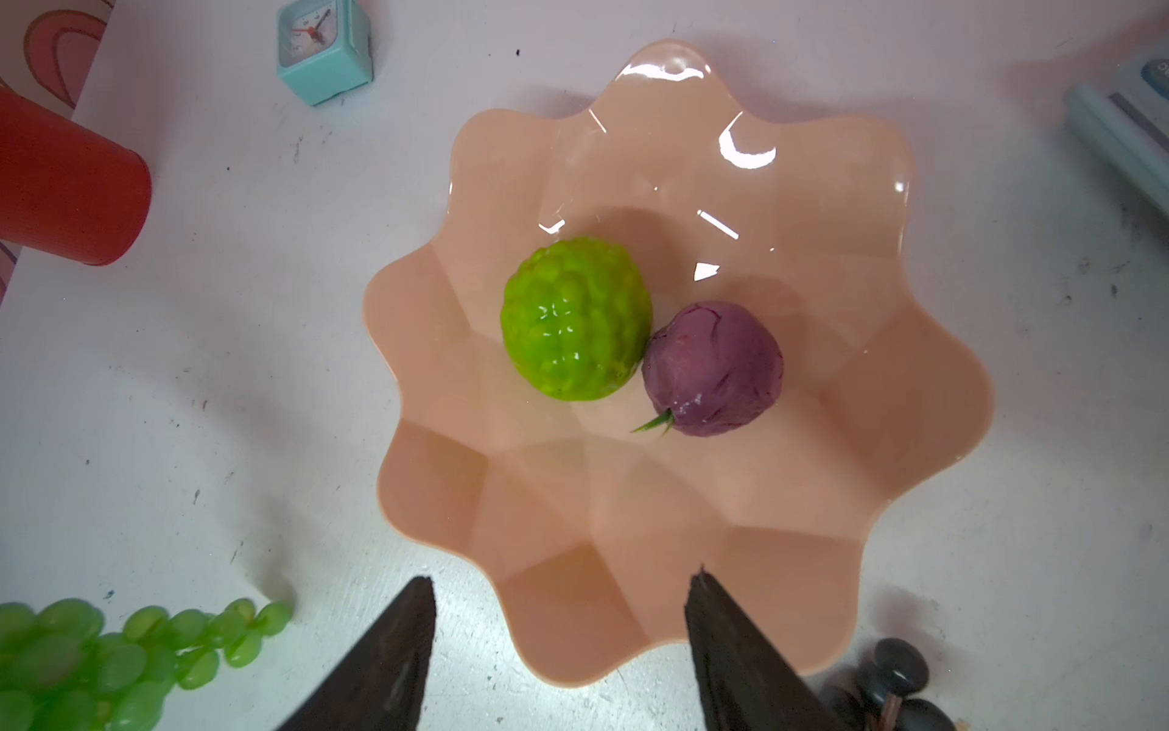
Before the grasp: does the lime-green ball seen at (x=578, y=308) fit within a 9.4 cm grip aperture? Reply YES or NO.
YES
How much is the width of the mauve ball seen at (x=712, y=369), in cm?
5.5
